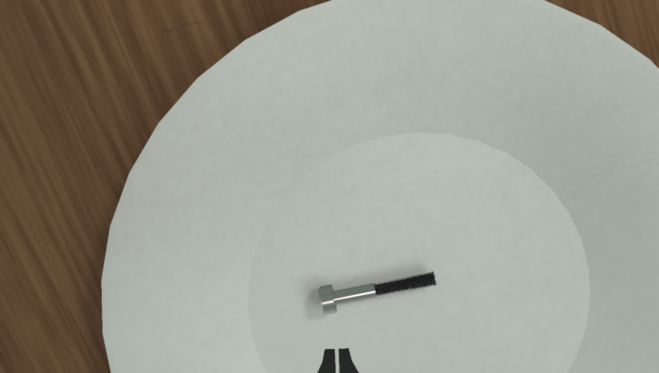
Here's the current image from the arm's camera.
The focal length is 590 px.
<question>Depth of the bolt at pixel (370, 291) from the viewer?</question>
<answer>7.6 inches</answer>
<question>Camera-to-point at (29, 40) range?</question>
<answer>7.5 inches</answer>
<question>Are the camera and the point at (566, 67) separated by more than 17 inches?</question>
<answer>No</answer>
